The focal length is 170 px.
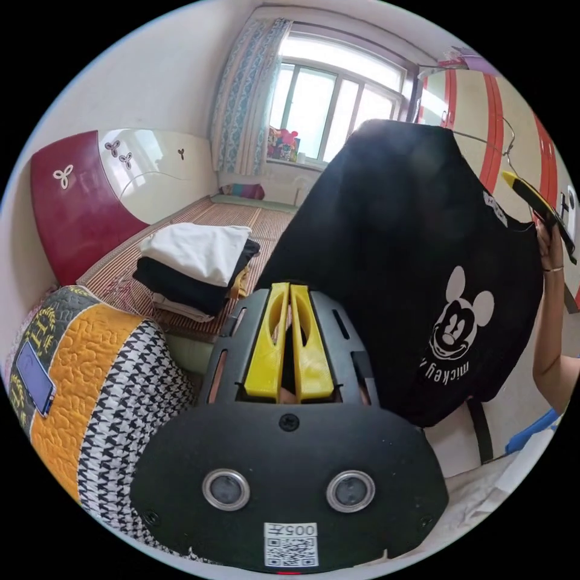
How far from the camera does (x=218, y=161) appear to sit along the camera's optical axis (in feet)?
4.994

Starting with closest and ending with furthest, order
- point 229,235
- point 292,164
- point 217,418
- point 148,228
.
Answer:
point 217,418, point 229,235, point 148,228, point 292,164

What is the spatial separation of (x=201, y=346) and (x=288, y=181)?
6.820 feet

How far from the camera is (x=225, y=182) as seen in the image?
1777 millimetres

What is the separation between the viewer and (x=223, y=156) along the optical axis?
1514 mm

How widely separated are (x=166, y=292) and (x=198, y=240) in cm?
20.5

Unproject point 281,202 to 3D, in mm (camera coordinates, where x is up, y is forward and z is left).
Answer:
(1167, 2009, 128)

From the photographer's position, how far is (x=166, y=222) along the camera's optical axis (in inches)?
36.61

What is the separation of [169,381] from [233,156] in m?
2.180

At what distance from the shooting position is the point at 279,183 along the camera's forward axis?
185.6 cm

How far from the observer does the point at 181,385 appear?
42.3cm

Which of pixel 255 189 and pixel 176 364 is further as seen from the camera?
pixel 255 189

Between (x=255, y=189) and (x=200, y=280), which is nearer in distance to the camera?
(x=200, y=280)

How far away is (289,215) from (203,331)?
4.905 ft

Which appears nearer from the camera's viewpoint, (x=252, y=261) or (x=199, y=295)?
(x=199, y=295)

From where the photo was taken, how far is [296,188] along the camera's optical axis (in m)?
1.909

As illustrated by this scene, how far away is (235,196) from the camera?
1.887 meters

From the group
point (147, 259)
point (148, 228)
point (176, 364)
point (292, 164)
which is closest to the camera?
point (147, 259)

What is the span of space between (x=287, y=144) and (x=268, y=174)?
49.3 cm

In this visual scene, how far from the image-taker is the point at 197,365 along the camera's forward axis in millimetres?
469

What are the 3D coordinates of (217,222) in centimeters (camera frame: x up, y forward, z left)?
(56.0, 120.6, 59.2)

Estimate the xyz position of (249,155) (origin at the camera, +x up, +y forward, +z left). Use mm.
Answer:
(1544, 1511, 480)

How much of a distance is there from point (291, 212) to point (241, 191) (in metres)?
0.757
